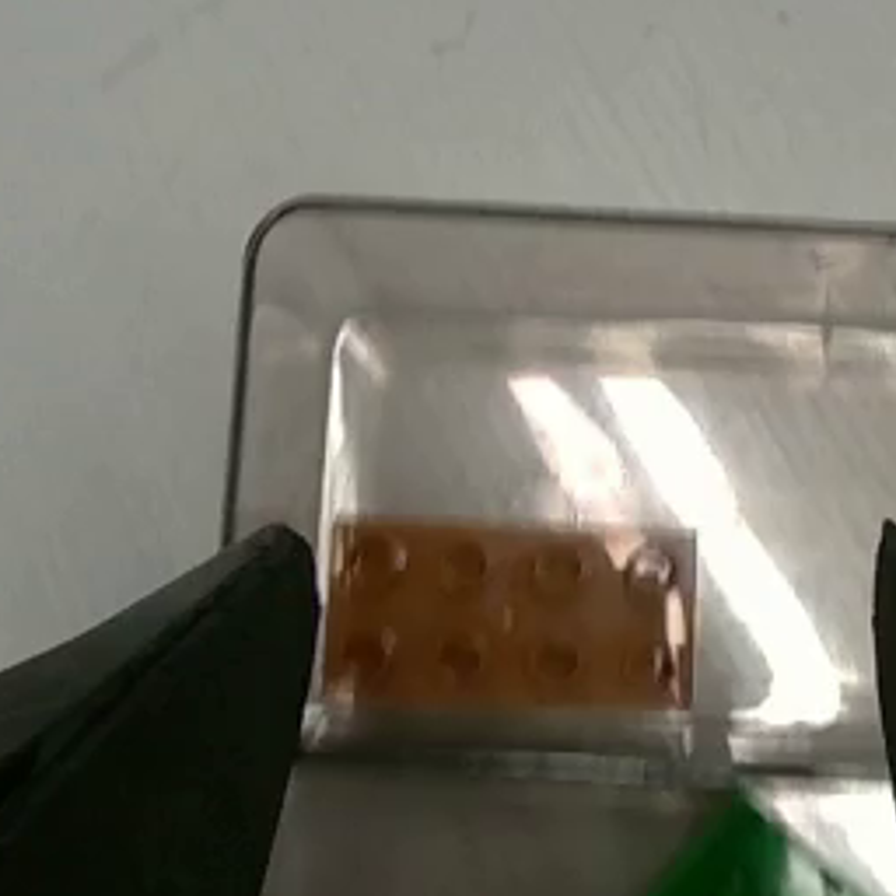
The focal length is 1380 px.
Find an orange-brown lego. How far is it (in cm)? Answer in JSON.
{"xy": [449, 614], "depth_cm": 23.5}
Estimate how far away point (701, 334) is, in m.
0.26
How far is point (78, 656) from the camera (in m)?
0.10
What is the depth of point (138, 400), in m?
0.25
